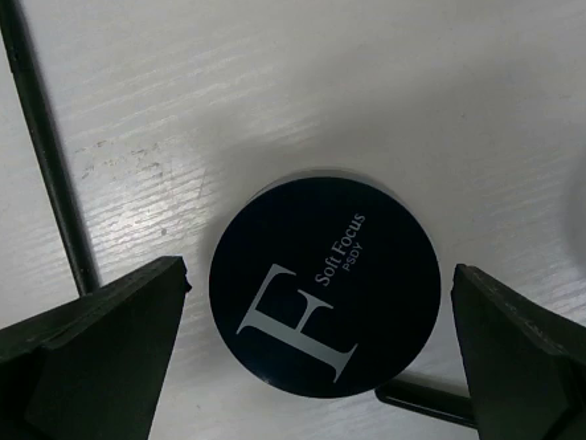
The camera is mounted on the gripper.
the dark lettered compact at column 326, row 284 how wide
(in mm) Format: JSON
=> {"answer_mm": 63}
What distance is the dark lettered compact at column 326, row 284 from the camera at? (in mm) Format: JSON
=> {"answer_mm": 140}
